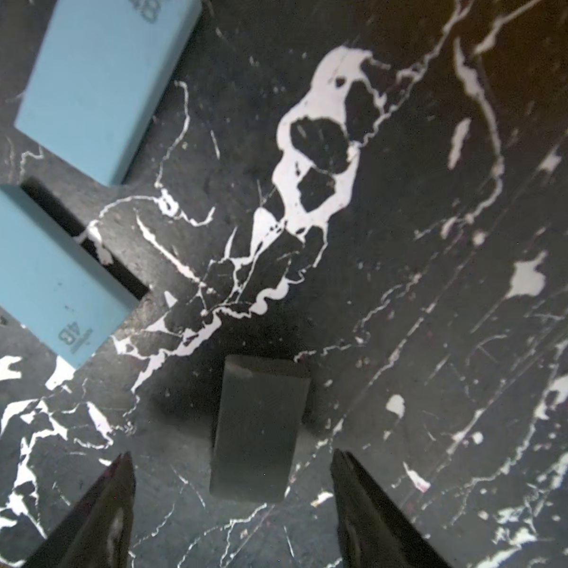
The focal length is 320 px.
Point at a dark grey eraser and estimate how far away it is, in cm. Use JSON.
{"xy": [264, 385], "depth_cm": 9.2}
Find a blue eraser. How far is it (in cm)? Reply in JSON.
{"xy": [112, 46], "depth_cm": 6.9}
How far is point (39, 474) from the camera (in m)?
0.11
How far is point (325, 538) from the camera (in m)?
0.12
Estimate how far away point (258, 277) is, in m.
0.09
